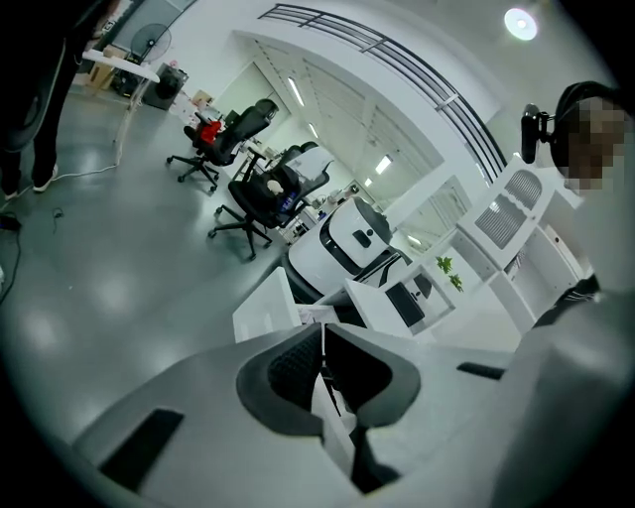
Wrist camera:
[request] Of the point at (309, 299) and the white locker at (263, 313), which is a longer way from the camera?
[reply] The point at (309, 299)
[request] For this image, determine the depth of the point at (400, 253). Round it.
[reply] 143 cm
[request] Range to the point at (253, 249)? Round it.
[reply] 123 cm
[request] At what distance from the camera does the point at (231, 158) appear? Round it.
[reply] 130 cm
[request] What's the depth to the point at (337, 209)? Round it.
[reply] 121 cm
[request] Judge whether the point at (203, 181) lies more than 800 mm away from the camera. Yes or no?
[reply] Yes
